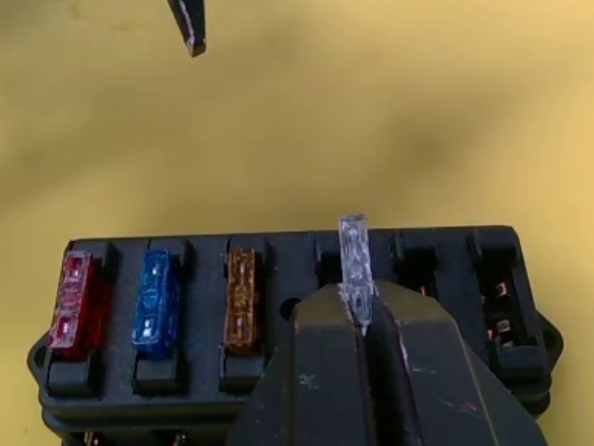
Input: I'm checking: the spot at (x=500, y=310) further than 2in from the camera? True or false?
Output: true
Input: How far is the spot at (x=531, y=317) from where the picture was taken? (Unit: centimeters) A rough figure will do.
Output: 11cm
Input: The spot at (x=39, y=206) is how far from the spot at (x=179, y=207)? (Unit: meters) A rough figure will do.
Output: 0.04m
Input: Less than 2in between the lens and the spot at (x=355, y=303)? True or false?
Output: false
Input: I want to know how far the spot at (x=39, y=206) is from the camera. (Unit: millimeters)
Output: 161mm
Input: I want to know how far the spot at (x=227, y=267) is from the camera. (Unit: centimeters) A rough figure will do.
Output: 12cm
